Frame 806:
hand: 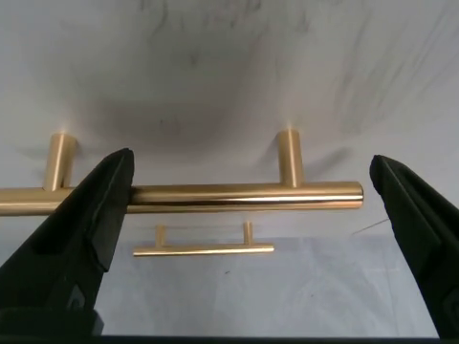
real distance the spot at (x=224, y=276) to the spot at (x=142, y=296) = 13.3 cm
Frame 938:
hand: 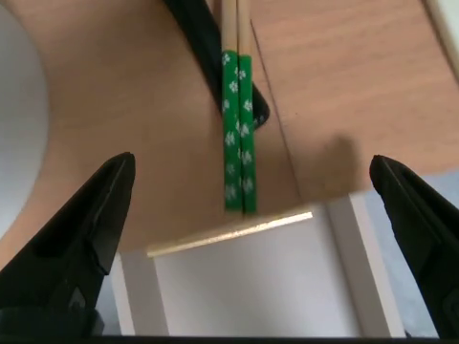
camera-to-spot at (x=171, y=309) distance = 53.7 cm
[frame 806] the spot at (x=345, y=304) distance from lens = 51.0 cm
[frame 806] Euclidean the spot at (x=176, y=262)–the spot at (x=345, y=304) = 28.6 cm
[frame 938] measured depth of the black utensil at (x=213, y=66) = 16.8 cm
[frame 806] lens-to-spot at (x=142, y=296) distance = 50.0 cm
